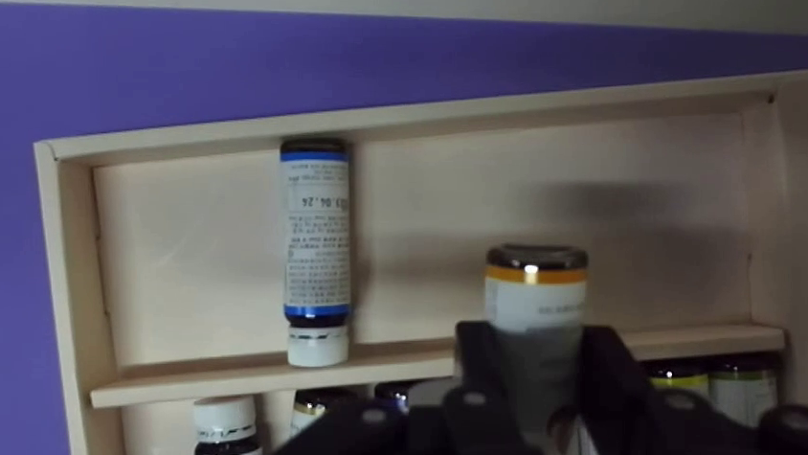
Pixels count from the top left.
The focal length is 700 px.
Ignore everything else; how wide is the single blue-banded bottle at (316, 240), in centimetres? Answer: It's about 2.2 cm across.
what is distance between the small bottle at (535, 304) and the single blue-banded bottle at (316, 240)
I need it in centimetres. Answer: That's roughly 10.1 cm.
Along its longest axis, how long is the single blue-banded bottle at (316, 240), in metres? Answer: About 0.078 m, I think.
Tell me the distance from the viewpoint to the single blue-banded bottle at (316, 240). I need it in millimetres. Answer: Roughly 239 mm from the viewpoint.
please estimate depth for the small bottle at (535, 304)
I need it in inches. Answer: 6.4 in.
